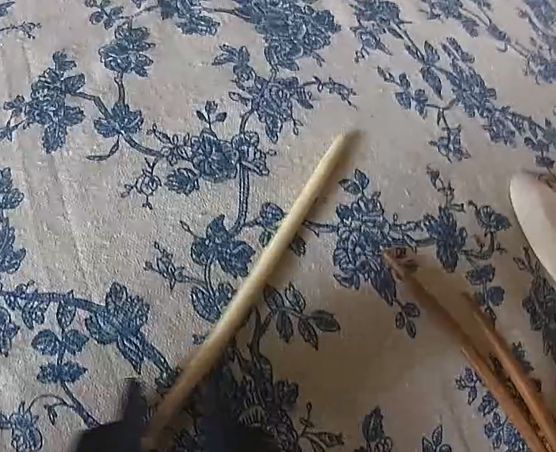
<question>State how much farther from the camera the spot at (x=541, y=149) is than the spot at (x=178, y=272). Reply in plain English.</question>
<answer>By about 5.7 centimetres.</answer>
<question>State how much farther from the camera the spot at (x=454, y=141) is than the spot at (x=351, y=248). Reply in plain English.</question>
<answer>By about 3.2 centimetres.</answer>
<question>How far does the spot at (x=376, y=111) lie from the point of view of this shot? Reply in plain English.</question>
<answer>Its depth is about 18.1 centimetres.</answer>
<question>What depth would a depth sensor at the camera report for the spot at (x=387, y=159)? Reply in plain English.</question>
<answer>The spot at (x=387, y=159) sits about 17.1 centimetres away.</answer>
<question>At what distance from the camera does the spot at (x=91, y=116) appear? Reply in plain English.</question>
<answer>Its depth is about 15.8 centimetres.</answer>
